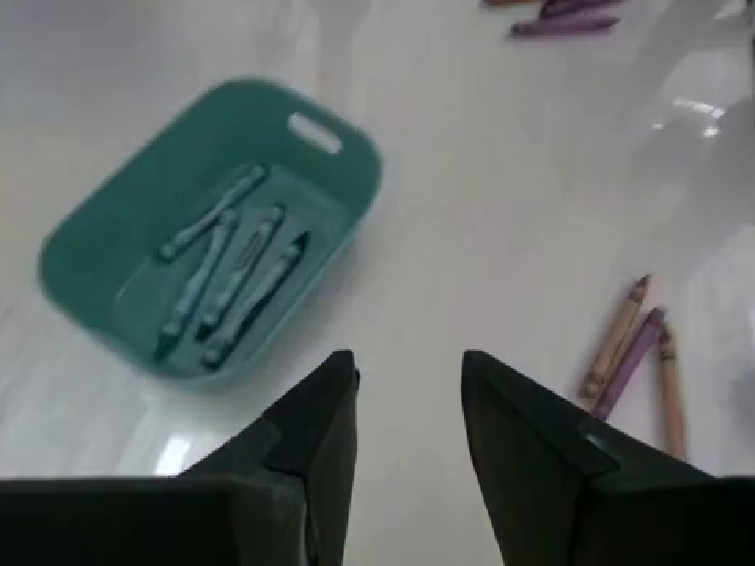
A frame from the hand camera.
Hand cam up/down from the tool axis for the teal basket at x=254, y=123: Up
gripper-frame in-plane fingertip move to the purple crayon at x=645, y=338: Right: 15 centimeters / down: 7 centimeters
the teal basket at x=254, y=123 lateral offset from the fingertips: Left: 7 centimeters
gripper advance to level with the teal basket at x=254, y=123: 21 centimeters
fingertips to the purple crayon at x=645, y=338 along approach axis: 17 centimeters
